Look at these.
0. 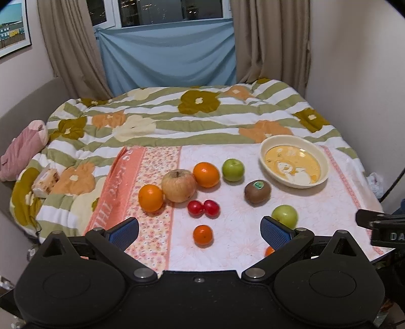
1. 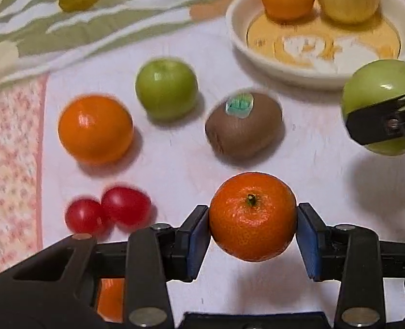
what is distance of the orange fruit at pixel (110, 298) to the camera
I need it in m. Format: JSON {"estimate_m": 0.193}
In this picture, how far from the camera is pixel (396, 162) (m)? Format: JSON {"estimate_m": 0.243}
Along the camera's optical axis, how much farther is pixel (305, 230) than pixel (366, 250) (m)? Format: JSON {"estimate_m": 0.036}
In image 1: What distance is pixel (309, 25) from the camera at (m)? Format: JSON {"estimate_m": 0.355}
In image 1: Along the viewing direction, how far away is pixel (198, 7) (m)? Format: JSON {"estimate_m": 0.757}
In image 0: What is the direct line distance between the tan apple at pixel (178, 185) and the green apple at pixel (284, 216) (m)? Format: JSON {"estimate_m": 0.211}
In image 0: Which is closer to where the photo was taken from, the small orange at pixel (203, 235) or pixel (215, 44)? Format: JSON {"estimate": "small orange at pixel (203, 235)"}
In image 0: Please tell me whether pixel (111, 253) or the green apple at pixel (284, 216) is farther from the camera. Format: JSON {"estimate": "green apple at pixel (284, 216)"}
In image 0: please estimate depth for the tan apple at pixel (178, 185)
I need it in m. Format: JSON {"estimate_m": 0.371}
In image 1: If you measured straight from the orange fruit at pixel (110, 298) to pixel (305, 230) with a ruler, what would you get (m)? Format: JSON {"estimate_m": 0.125}
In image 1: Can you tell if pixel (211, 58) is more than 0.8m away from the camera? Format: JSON {"estimate": false}
